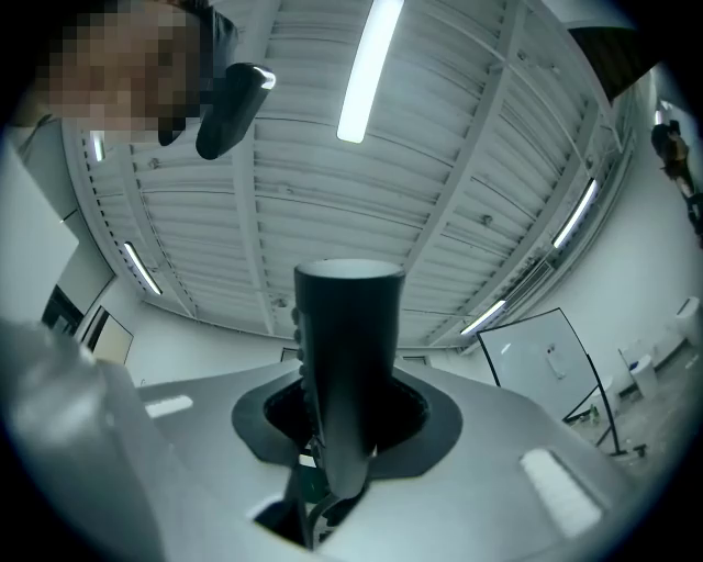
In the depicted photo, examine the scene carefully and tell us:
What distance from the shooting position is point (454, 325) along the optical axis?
3.019 metres

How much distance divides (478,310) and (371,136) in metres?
3.331

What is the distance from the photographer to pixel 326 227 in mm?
1765

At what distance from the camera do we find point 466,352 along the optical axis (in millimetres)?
3712

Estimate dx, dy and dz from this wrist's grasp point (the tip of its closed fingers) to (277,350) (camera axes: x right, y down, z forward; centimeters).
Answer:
(-158.4, 156.5, 309.3)

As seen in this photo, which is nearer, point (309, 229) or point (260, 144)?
point (260, 144)

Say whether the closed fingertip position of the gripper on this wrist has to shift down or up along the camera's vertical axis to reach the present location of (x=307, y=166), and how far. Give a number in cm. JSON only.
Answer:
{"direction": "up", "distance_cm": 104.1}

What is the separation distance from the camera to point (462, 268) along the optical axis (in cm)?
221.2

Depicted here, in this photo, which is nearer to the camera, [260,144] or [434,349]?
[260,144]

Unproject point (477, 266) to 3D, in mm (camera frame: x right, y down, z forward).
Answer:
(1904, -133, 2187)

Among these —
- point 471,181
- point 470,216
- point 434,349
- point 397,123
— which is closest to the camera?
point 397,123

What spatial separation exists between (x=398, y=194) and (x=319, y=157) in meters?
0.825

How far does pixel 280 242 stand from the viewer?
1866mm

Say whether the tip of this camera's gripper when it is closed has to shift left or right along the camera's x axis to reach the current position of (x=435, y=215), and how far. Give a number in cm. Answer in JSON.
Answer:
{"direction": "right", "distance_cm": 86.1}

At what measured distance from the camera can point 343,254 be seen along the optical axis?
6.609 feet

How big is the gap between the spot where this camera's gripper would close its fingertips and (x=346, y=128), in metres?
1.266

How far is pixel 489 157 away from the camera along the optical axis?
3.915 ft

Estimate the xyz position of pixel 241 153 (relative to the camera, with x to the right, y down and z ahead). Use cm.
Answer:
(-90.3, -99.4, 102.6)

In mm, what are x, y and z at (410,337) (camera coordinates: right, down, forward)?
(1363, 1470, 3652)

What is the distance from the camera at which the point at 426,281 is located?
237.7 cm

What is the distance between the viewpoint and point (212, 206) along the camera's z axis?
1.490 metres

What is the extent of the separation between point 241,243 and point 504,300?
418.8cm

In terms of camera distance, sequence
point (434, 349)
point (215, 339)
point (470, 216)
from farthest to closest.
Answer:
point (434, 349), point (215, 339), point (470, 216)

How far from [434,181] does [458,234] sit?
30.40 inches

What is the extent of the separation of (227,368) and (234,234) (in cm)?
273.3

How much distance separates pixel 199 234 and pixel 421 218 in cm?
277.4

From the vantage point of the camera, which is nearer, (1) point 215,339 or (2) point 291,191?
(2) point 291,191
